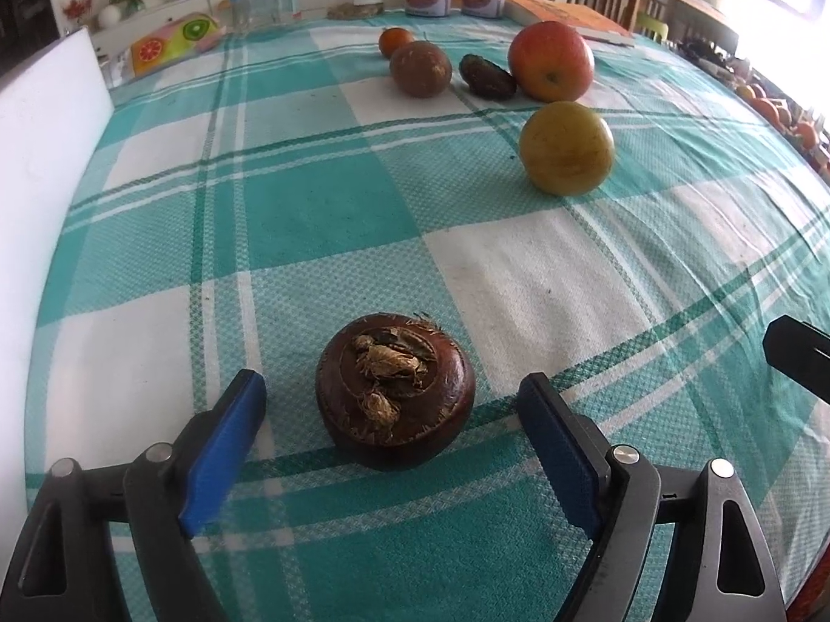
> Would sliding the book leftward in the image start closing the horizontal gap to the brown passion fruit at (420, 68)?
yes
> If the two objects were slid sideways until they lined up along the camera's line of sight, which would be blocked from view, the dark fruit at (488, 77) or the book?
the book
> If the robot clears objects from left to right in the image, which does it pick first, the brown passion fruit at (420, 68) or the book?
the brown passion fruit
> Applying a synthetic depth-of-field filter focused right near the lens, which would lose more detail, the red apple or the book?
the book
